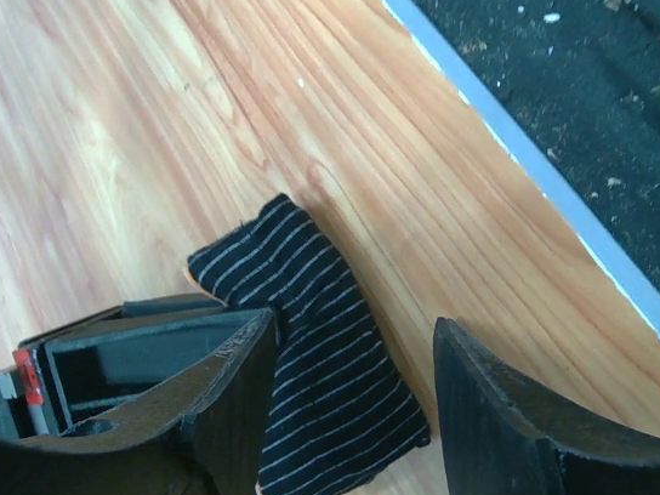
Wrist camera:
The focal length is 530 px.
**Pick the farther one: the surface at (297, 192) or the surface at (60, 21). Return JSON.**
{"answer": "surface at (60, 21)"}

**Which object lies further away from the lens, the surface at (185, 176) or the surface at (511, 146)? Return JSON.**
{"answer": "surface at (185, 176)"}

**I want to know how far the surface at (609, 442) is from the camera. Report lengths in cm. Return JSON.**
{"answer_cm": 6.5}

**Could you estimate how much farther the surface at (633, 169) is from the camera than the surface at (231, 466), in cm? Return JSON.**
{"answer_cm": 3.7}

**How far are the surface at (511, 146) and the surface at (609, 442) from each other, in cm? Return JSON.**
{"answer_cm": 8.7}

